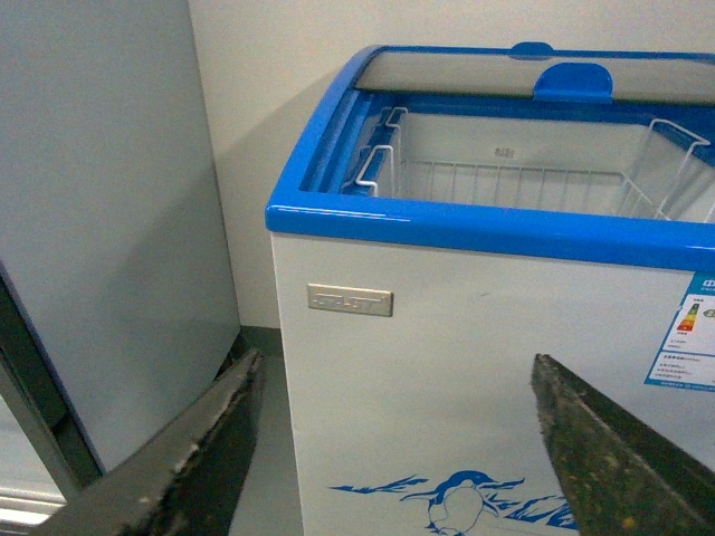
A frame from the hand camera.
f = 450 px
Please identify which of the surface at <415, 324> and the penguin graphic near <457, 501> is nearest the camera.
surface at <415, 324>

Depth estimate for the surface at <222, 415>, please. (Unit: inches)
3.0

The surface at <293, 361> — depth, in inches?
16.2

